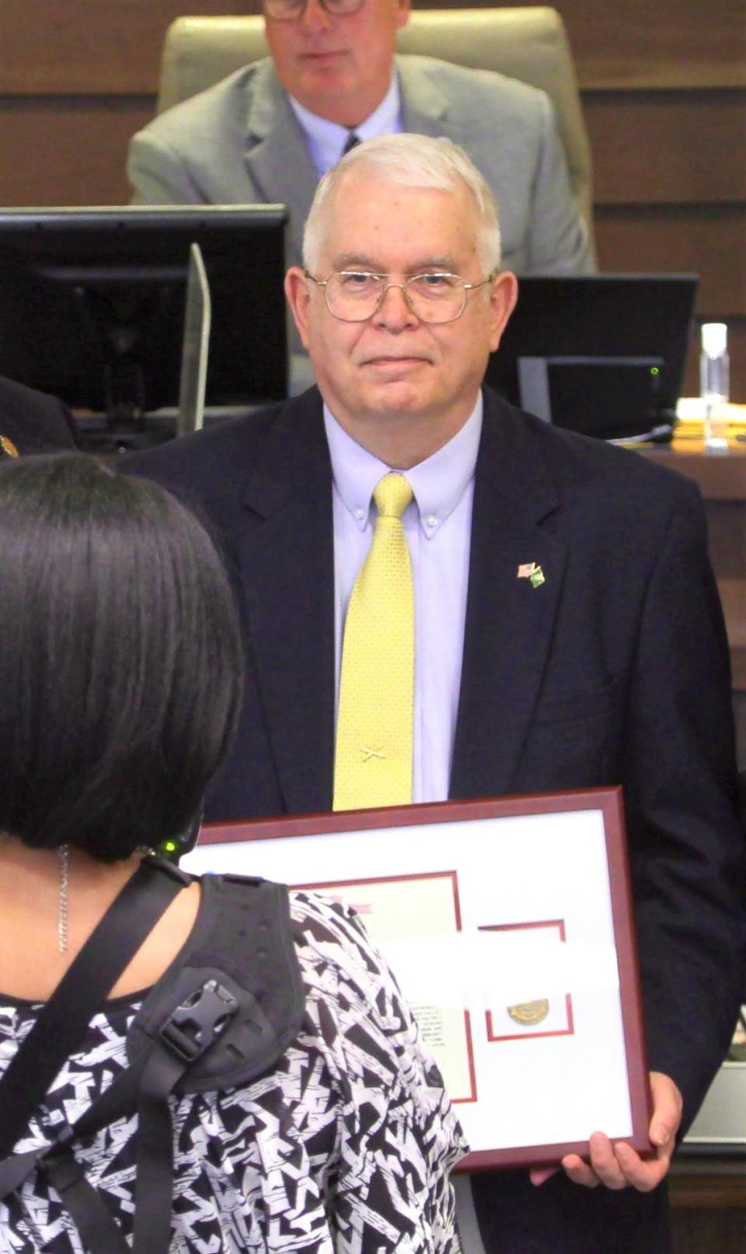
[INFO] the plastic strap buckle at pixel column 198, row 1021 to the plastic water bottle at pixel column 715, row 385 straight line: 1.73 m
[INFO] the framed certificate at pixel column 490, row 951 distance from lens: 1.96 m
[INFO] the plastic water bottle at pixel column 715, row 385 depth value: 3.14 m
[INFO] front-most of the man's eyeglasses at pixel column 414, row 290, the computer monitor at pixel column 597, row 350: the man's eyeglasses
